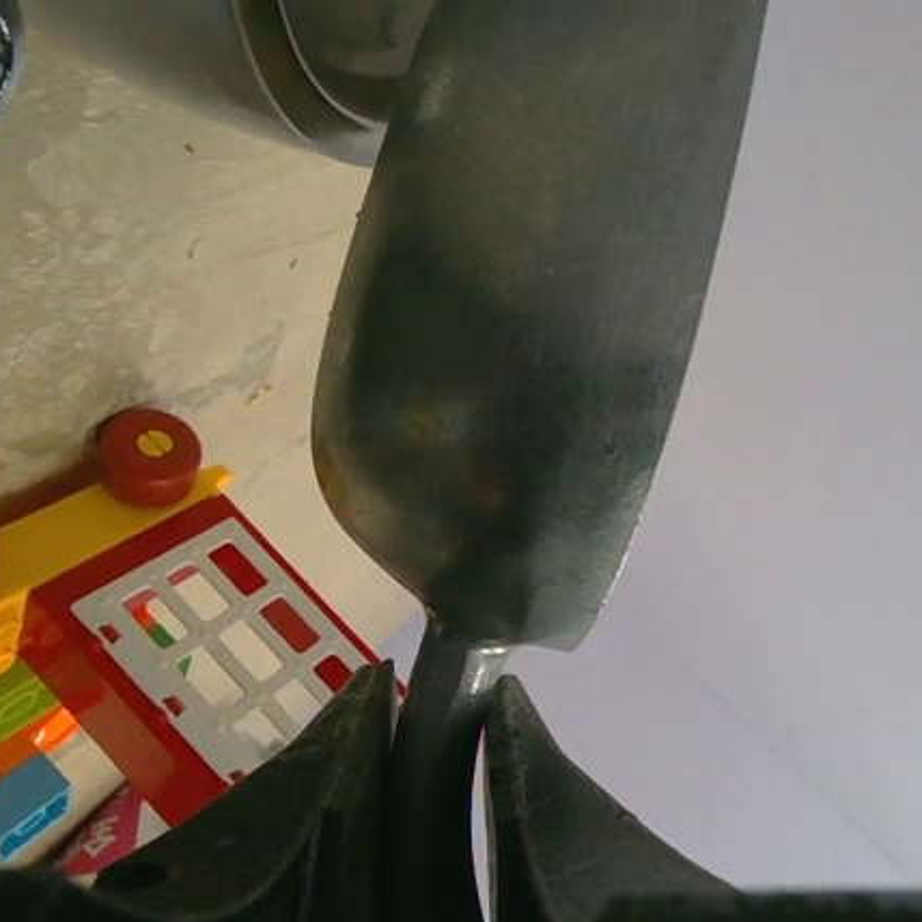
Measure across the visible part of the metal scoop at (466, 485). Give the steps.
Physical size ≈ 4.0 cm
Edges: (314, 443), (632, 531)
Size in the image = √((632 - 314)² + (531 - 443)²) = 330 px
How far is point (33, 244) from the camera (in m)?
0.184
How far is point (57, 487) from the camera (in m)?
0.257
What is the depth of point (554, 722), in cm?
105.0
